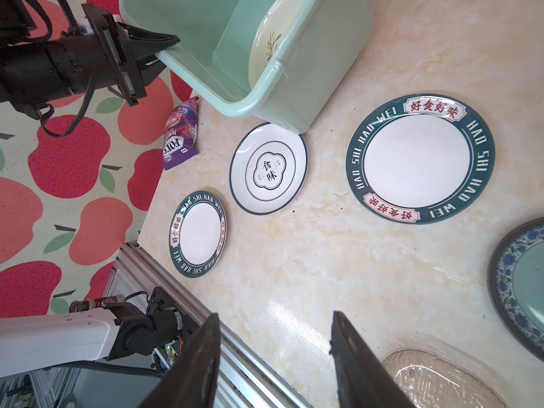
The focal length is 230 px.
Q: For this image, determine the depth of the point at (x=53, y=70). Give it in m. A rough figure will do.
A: 0.23 m
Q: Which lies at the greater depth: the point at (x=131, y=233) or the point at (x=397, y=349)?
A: the point at (x=131, y=233)
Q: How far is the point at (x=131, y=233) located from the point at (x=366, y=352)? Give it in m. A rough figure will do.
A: 0.78 m
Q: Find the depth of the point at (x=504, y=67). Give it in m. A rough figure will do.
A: 0.30 m
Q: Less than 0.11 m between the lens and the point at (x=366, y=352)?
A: yes
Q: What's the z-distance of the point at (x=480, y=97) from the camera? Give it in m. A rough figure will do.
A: 0.31 m
